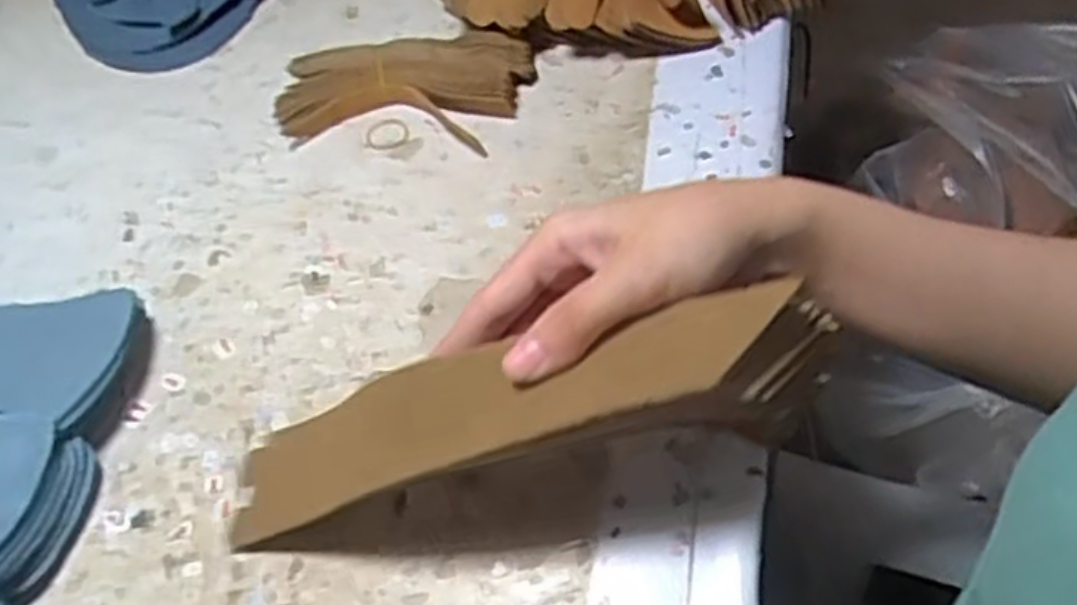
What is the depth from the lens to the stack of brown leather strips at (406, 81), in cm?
53.6
